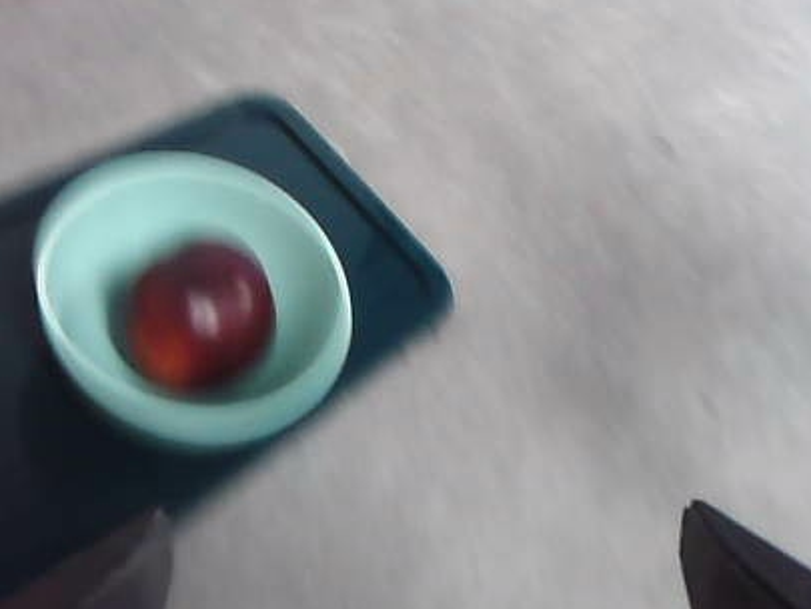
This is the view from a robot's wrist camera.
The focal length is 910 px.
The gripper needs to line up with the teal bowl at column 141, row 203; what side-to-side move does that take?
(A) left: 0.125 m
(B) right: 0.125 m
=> (A)
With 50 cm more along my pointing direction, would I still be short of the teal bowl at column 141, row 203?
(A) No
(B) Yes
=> (A)
